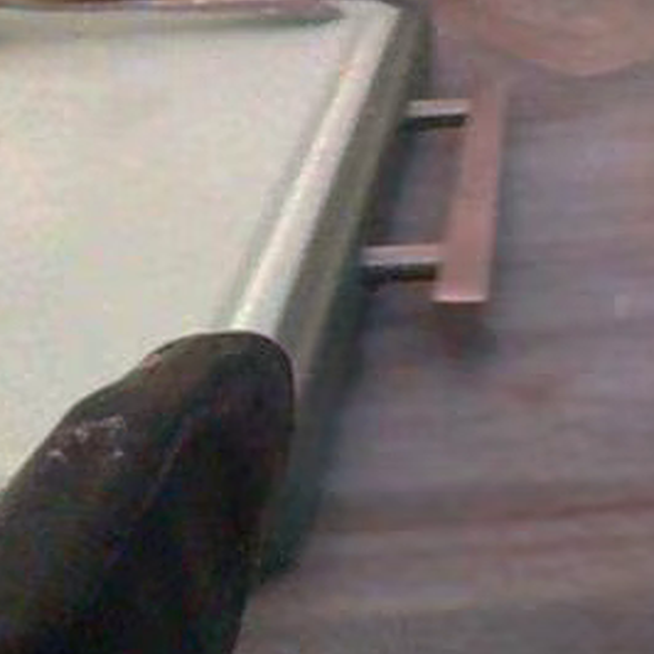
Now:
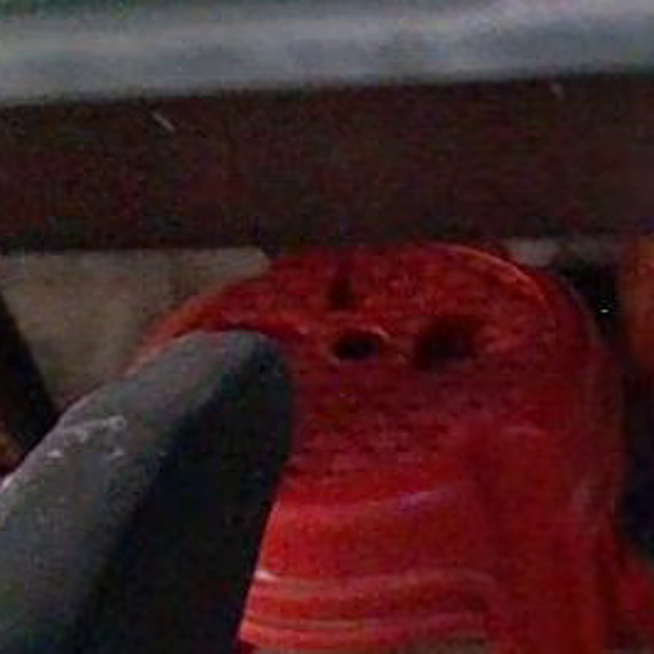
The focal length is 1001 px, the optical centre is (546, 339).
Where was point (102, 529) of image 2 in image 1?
on the gripper
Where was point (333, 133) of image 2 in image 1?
out of view
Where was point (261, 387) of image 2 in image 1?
on the gripper
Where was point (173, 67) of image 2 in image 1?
out of view
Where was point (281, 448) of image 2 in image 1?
on the gripper
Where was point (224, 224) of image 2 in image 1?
out of view
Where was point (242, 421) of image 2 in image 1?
on the gripper
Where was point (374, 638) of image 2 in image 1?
out of view
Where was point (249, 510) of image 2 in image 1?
on the gripper
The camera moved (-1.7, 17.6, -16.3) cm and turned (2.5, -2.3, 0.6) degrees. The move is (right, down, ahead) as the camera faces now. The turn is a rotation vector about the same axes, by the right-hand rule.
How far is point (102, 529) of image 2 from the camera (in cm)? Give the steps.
In image 1: it moves with the camera, so can't triangulate
Depth: about 6.4 cm
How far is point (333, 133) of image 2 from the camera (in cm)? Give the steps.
In image 1: out of view, so can't triangulate
Depth: about 32.7 cm
